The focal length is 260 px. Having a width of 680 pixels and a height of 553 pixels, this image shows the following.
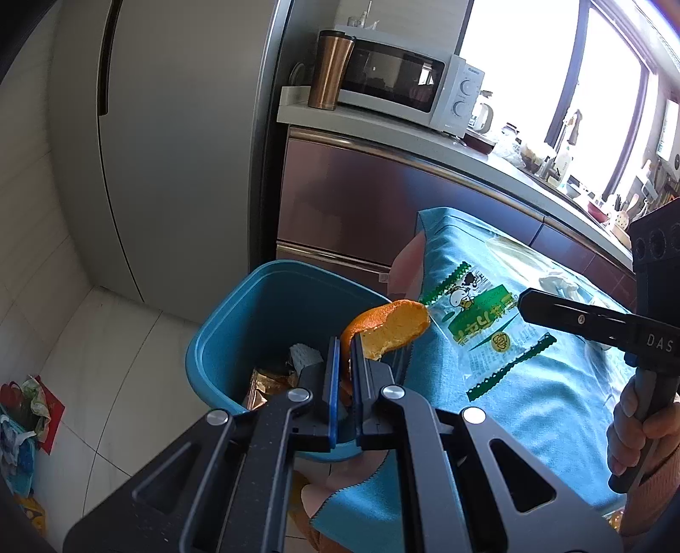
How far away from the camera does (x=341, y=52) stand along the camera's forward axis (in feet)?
1.386

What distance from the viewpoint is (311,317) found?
1.102ft

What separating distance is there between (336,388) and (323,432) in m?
0.020

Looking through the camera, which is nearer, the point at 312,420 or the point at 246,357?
the point at 312,420

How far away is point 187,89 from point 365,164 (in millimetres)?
435

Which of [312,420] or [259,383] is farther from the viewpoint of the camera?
[259,383]

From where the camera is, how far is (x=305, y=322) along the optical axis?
34.0 cm

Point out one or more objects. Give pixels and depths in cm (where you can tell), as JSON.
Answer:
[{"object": "light blue cloth", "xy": [548, 395], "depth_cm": 17.5}, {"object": "curved orange fruit peel", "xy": [389, 325], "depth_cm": 13.8}, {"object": "pale tiled floor", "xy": [106, 362]}, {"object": "round blue plastic waste bin", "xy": [238, 323], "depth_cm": 27.7}]

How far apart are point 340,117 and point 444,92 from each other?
0.312m

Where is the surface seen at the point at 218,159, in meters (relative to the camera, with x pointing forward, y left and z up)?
(0.472, 0.263, 0.246)

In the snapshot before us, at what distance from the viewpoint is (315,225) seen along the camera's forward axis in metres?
0.673

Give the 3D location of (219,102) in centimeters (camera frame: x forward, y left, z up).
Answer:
(39.0, 24.3, 34.0)

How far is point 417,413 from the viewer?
0.069m

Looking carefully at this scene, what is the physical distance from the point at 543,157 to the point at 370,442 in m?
1.300

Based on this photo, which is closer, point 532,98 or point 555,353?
point 555,353

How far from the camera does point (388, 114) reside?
62.9cm

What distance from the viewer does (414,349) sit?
234 mm

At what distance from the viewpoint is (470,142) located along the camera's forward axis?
0.683 meters
